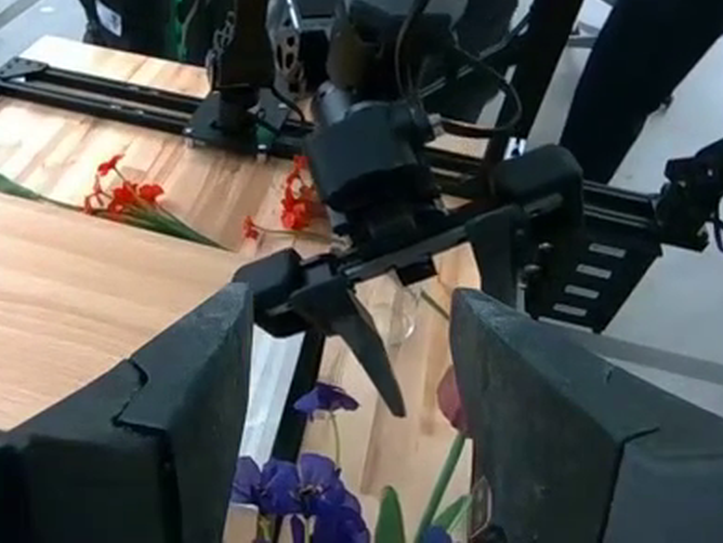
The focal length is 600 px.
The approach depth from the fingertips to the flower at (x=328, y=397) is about 162 mm.
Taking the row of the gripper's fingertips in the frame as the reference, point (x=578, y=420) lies below it.
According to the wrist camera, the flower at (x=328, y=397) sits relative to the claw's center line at 139 mm down.
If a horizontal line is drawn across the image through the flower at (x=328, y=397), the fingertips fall above it.
